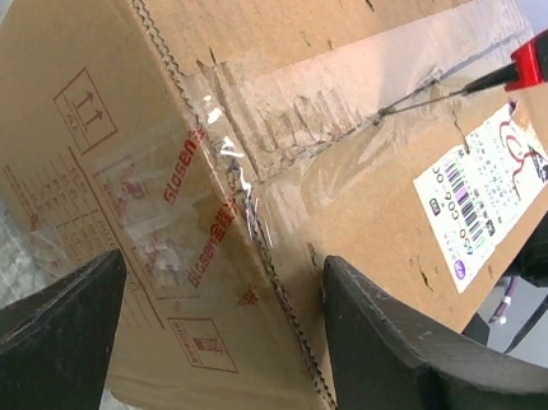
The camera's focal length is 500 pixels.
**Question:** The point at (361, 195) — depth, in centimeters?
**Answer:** That's 16.7 centimeters.

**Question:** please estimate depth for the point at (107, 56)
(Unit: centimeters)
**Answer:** Close to 13.3 centimeters.

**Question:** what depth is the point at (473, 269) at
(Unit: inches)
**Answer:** Depth: 8.4 inches.

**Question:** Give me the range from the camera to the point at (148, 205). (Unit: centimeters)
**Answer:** Roughly 15.3 centimeters.

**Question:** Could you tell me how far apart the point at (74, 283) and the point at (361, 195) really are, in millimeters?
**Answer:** Looks like 95 millimeters.

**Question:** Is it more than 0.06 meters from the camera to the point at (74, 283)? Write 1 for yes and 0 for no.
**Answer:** 1

